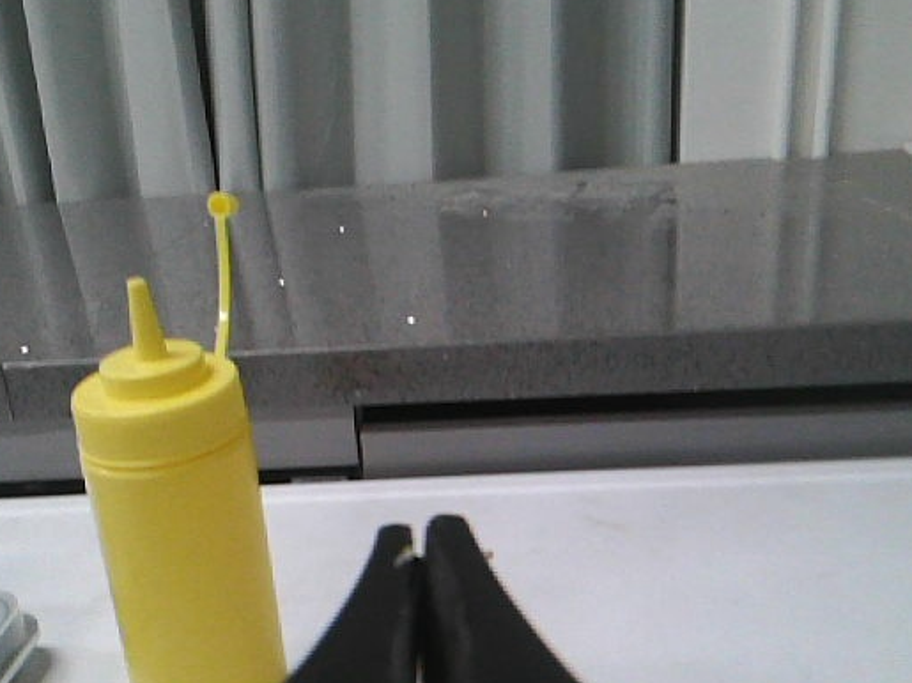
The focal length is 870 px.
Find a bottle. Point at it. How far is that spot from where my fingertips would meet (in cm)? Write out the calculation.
Where the fingertips would meet: at (443, 586), depth ~ 11.7 cm
Bottle: at (169, 466), depth ~ 30.6 cm
Ahead = object depth - fingertip depth = 30.6 - 11.7 = 18.9 cm
Right of the fingertips ~ -9.1 cm
Down from the fingertips ~ 1.0 cm
Total distance = sqrt(ahead**2 + right**2 + down**2) = sqrt(18.9**2 + (-9.1)**2 + 1.0**2) = 21.0 cm
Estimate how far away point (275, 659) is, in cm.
35.0
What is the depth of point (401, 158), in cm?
115.5
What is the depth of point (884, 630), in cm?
41.2
